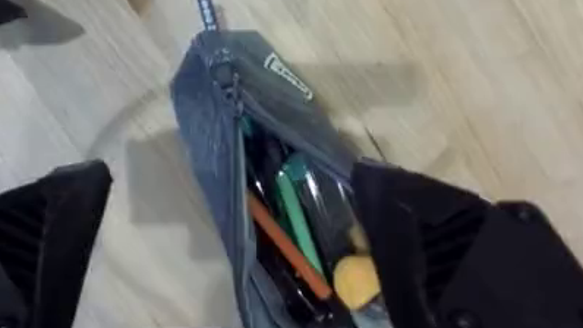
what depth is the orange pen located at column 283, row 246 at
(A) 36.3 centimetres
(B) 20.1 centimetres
A
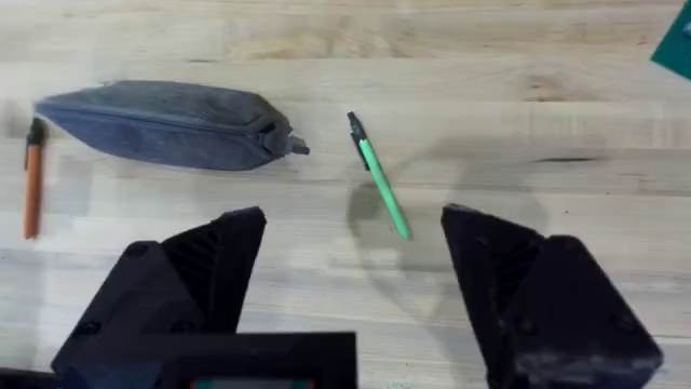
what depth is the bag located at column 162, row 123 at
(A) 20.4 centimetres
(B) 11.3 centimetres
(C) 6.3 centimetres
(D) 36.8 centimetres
D
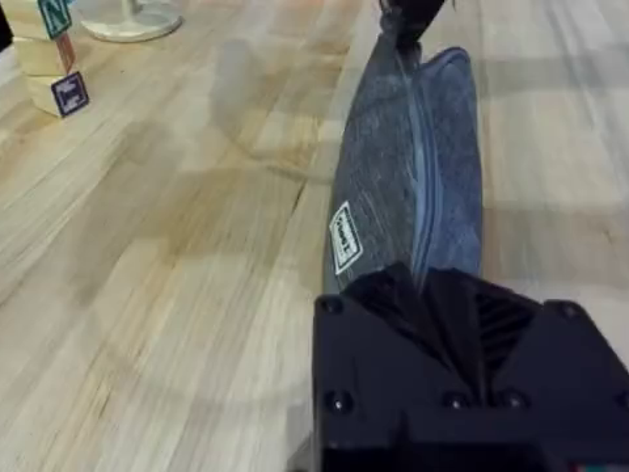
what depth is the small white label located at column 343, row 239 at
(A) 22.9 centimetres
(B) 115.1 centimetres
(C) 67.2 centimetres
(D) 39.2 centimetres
A
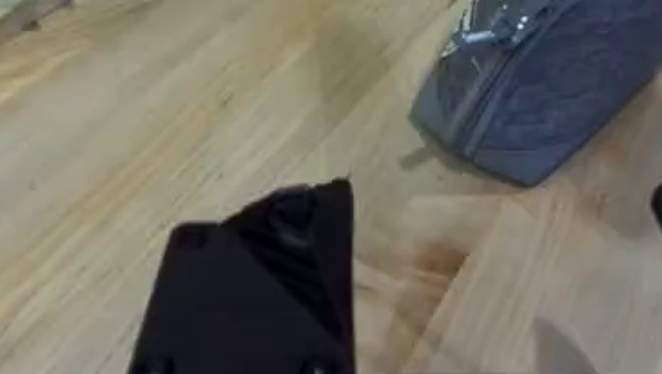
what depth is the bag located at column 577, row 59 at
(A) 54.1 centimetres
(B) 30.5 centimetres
B
